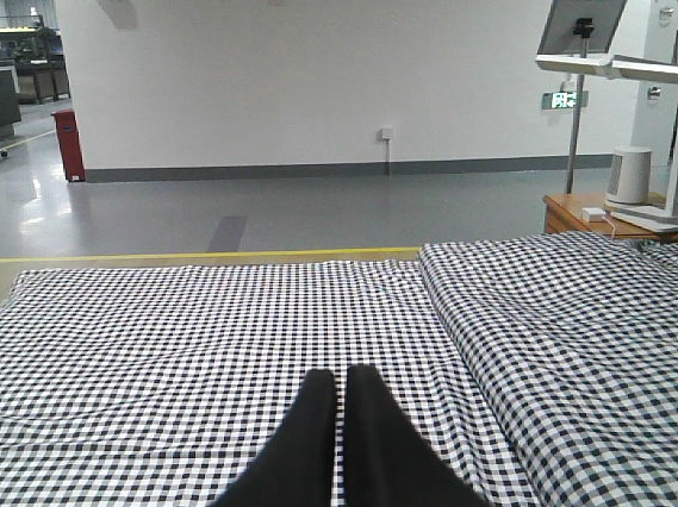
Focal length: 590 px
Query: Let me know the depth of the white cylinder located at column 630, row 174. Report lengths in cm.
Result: 188.7 centimeters, roughly.
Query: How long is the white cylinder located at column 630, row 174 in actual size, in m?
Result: Estimated 0.181 meters.
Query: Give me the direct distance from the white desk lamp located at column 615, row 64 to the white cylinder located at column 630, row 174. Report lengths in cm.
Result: 47.7 centimeters or so.
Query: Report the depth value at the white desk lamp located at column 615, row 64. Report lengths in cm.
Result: It's roughly 152.8 centimeters from the lens.
